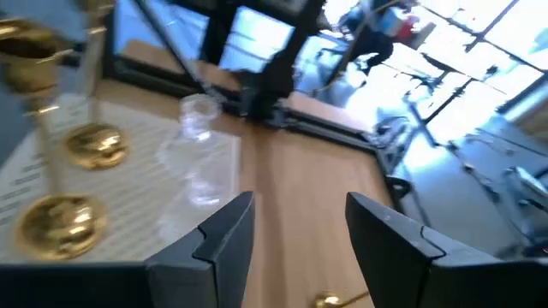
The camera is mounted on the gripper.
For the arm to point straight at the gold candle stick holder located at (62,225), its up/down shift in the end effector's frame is 8.5 centimeters down.
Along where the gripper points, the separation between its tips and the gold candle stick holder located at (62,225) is 10.6 centimeters.
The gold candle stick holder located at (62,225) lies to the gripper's left.
